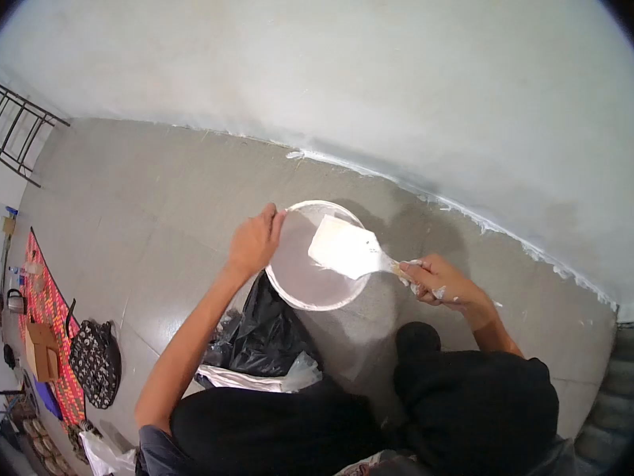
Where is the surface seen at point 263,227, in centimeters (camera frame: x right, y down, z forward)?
(-8.0, -1.5, 35.7)

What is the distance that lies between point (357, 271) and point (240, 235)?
18.2 centimetres

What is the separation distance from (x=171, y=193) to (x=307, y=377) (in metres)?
0.719

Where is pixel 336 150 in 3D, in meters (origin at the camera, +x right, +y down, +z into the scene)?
(0.052, -0.235, 0.630)

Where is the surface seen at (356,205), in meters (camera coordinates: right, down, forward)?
(0.104, -0.086, 0.631)

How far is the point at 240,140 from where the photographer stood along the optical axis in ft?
2.415

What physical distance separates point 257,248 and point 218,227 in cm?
38.9

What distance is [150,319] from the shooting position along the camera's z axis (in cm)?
62.3

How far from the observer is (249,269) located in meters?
0.329

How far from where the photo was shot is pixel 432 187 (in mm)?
589

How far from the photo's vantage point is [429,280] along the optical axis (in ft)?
1.008

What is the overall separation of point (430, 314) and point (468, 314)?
0.259 meters

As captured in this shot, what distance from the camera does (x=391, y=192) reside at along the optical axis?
0.632 meters

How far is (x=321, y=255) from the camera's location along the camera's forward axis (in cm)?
38.0

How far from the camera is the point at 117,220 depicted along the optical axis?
0.747 m

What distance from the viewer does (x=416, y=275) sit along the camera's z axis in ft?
1.054

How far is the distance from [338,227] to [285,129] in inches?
15.81
